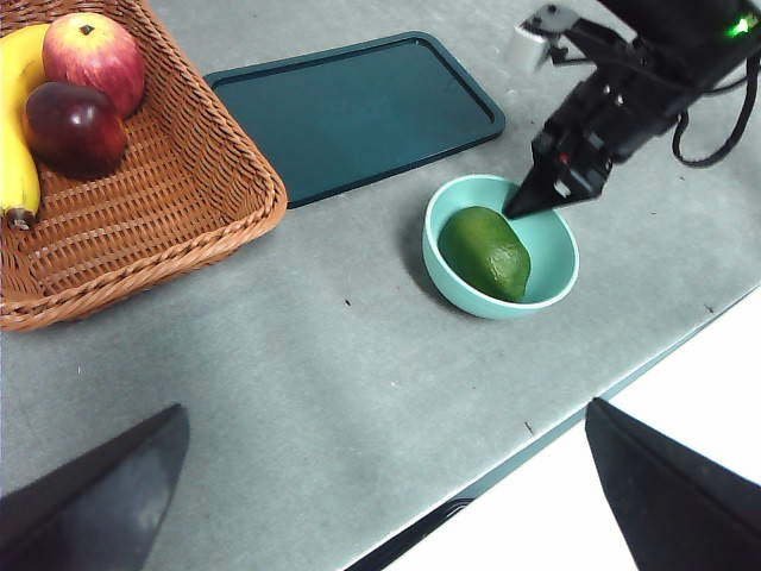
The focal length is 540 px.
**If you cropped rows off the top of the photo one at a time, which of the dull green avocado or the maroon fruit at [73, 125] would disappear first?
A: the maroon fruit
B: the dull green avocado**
A

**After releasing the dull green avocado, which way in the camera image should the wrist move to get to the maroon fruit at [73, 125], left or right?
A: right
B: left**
B

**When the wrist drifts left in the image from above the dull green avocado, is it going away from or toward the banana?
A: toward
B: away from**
A

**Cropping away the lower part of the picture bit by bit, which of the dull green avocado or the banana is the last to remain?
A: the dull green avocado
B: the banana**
B

